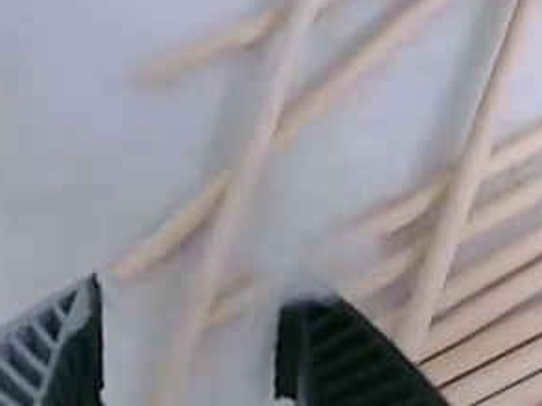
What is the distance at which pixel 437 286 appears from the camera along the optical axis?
0.609 feet

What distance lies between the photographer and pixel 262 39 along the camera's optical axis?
0.640 ft

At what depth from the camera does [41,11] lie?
7.63 inches

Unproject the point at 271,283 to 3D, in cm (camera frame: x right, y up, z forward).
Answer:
(0.0, -1.8, 18.8)

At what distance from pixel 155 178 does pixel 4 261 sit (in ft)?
0.130

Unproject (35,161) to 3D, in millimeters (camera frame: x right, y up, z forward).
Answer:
(-54, 9, 190)

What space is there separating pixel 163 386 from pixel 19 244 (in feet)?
0.149

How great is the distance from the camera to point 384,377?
115mm

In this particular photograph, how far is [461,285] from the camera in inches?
7.42

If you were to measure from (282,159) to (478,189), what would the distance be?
0.042 m

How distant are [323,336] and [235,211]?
67mm

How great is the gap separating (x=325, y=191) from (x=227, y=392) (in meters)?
0.049

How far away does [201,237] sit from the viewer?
188 millimetres

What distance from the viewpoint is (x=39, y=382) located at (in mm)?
110

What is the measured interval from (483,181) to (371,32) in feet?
0.136

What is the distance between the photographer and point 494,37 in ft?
0.652

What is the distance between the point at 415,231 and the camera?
0.190 m

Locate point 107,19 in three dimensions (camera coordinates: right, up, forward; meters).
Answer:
(-0.038, 0.044, 0.195)
